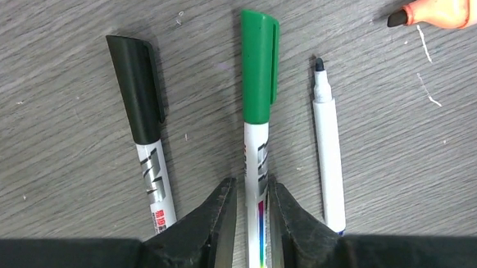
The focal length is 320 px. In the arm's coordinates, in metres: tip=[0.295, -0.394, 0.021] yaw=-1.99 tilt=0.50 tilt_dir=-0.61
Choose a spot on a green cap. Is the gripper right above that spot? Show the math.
Green cap: at (260, 29)
Where the gripper would land: (251, 186)
Error right in the picture ~ 0.002 m
Error up in the picture ~ 0.070 m
Picture right, in the arm's axes = (cos(yaw), sin(yaw)) = (cos(-1.99), sin(-1.99)) = (-0.407, -0.913)
Picture up, in the arm's axes = (-sin(yaw), cos(yaw)) = (0.913, -0.407)
Move = error right * picture right + error up * picture up = 0.002 * (-0.407, -0.913) + 0.070 * (0.913, -0.407) = (0.063, -0.030) m
Target = tip + move = (0.295, -0.394) + (0.063, -0.030) = (0.358, -0.424) m
Distance to move = sqrt(0.063**2 + (-0.030)**2) = 0.070 m
Lined up (within 0.02 m)? 0.070 >= 0.02, so no
